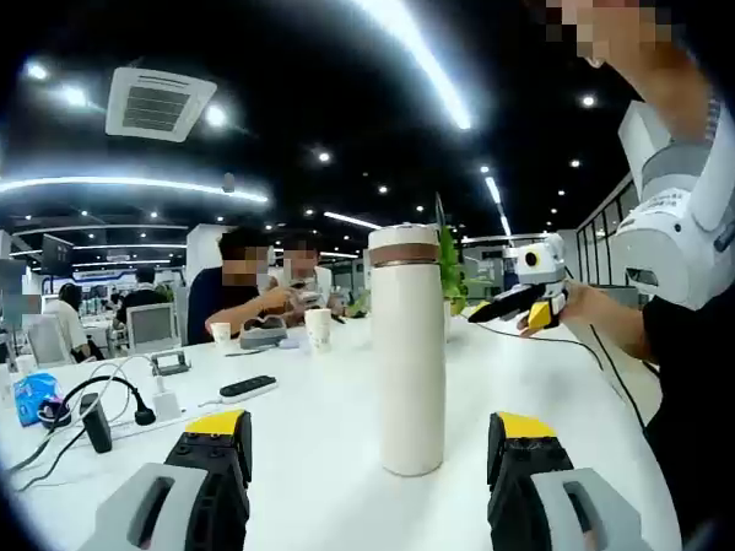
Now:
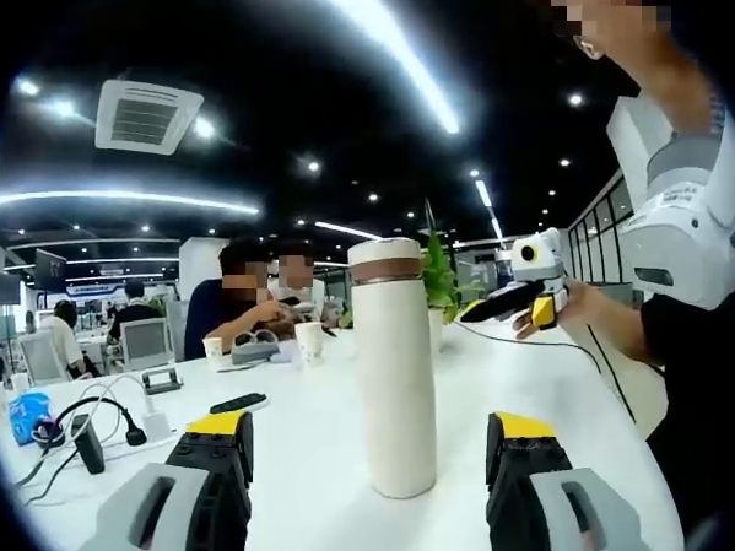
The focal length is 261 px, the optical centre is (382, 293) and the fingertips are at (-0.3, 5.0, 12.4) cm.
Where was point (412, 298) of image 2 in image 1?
[429, 282]
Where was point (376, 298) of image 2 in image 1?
[393, 281]
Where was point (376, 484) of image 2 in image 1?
[386, 462]
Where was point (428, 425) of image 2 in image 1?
[439, 407]
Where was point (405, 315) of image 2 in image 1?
[422, 299]
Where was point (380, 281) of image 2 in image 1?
[399, 264]
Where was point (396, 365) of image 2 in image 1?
[412, 344]
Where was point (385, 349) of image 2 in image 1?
[402, 329]
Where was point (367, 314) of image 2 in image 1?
[384, 297]
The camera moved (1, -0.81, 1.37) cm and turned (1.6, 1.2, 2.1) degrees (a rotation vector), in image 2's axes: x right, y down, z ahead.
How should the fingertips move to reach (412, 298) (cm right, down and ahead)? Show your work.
In image 1: (429, 282)
Lens distortion: small
Without the rotation = (429, 282) rotated by (-1.6, -1.2, -2.1) degrees = (423, 288)
Shift in x = 423 - 412 = 11 px
Pixels from centre = 423 - 382 = 41 px
Depth = (focal length × move right - pixels from centre × move ahead) / shift = (261 × 1 - 41 × 1.37) / 11 = (261 - 56.17) / 11 = 204.83 / 11 = 18.6 cm
Right of the camera = (x - centre x) × depth / focal length = (412 - 382) × 18.6 / 261 = 2.1 cm
Down from the camera = (y - centre y) × depth / focal length = (298 - 293) × 18.6 / 261 = 0.4 cm
Offset = (right, down, depth) - fingertips = (2.1, 0.4, 18.6) - (-0.3, 5.0, 12.4) = (2.4, -4.6, 6.2) cm
Would closing now pinch that exact spot? no
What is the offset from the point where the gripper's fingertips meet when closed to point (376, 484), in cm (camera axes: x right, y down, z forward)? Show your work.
In image 1: (386, 462)
Lens distortion: too large to triangulate
Depth by eye ≈ 19.3 cm
Right of the camera ≈ -0.6 cm
Down from the camera ≈ 17.6 cm
Offset = (right, down, depth) - fingertips = (-0.6, 17.6, 19.3) - (-0.3, 5.0, 12.4) = (-0.3, 12.6, 6.9) cm
Would closing now pinch that exact spot? no
